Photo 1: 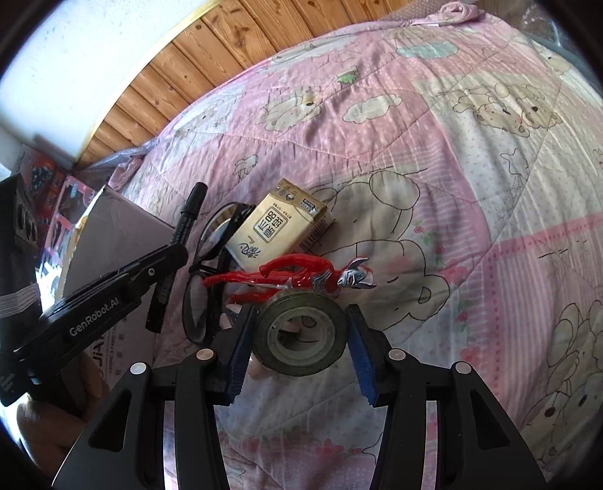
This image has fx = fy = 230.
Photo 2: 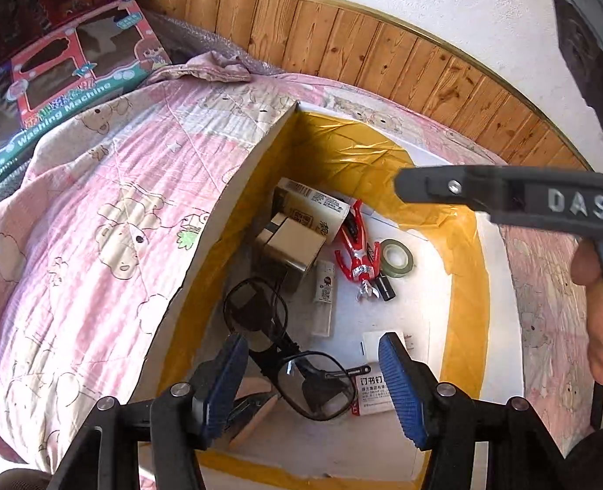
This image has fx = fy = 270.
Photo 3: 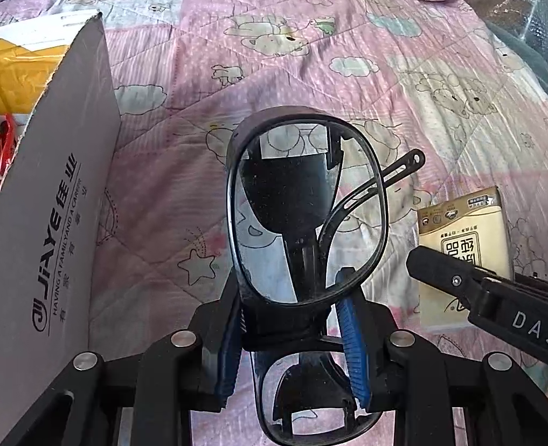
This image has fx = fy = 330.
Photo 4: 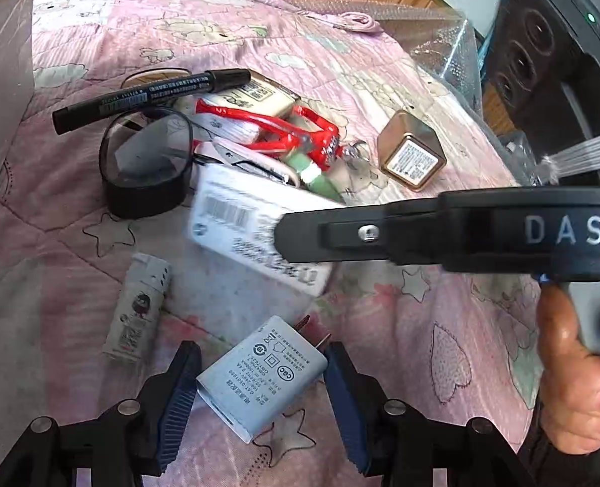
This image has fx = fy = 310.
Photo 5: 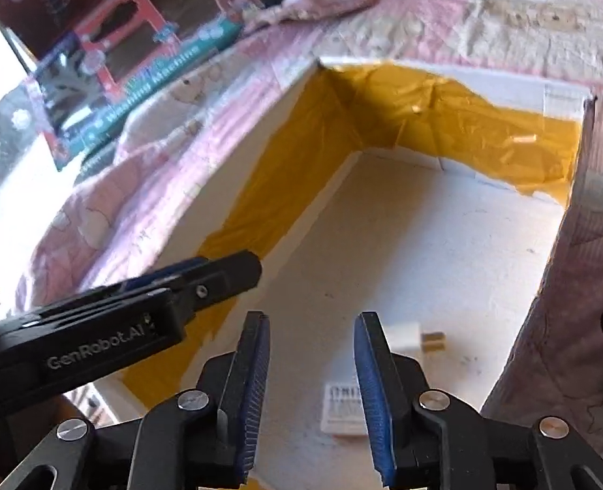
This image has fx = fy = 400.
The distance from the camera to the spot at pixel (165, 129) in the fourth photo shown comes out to 15 cm.
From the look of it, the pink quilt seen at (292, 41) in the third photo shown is 38 cm from the camera.
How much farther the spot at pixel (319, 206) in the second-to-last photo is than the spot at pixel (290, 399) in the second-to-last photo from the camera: 3 cm.
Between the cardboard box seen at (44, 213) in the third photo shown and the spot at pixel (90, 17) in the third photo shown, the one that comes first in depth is the cardboard box seen at (44, 213) in the third photo shown.
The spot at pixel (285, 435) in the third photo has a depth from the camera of 11 cm.
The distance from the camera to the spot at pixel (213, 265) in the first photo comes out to 20 cm.
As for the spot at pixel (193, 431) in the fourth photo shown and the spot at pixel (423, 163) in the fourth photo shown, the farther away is the spot at pixel (423, 163) in the fourth photo shown.
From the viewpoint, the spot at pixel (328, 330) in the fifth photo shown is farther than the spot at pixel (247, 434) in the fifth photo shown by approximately 24 cm.
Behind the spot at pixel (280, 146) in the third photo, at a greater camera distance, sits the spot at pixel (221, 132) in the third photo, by 19 cm.
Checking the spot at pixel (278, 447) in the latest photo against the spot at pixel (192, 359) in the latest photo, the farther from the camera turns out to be the spot at pixel (192, 359) in the latest photo.
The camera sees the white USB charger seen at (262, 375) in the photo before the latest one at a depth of 10 cm.
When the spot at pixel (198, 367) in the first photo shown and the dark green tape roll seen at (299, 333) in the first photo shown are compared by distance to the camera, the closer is the spot at pixel (198, 367) in the first photo shown.
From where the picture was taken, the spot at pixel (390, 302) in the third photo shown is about 24 cm away.
